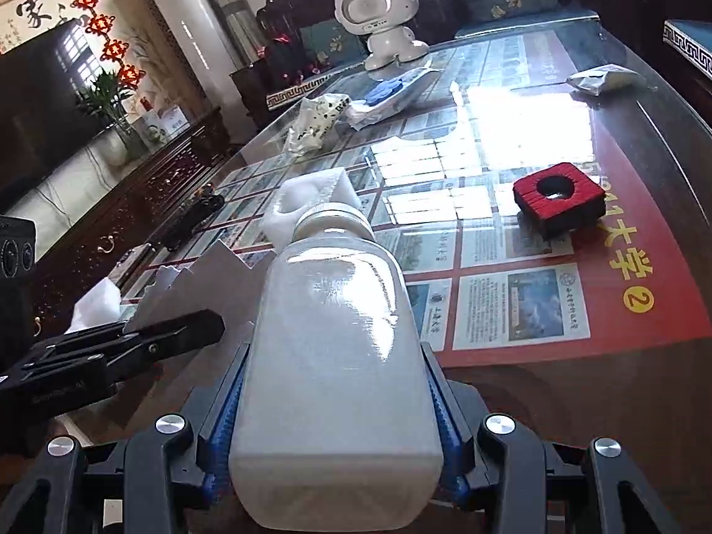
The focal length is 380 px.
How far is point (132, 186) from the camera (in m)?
1.67
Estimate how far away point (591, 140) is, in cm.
36.3
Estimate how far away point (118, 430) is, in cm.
33.4
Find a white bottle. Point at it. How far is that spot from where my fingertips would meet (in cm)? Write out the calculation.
Where the fingertips would meet: pixel (333, 361), depth ≈ 12.9 cm
White bottle: pixel (334, 437), depth ≈ 7.7 cm
Forward = object depth - fingertip depth = 7.7 - 12.9 = -5.2 cm
Right of the fingertips ≈ 0.0 cm
Down from the fingertips ≈ 0.3 cm
Straight-line distance = √(forward² + right² + down²) = √((-5.2)² + 0.0² + 0.3²) = 5.2 cm
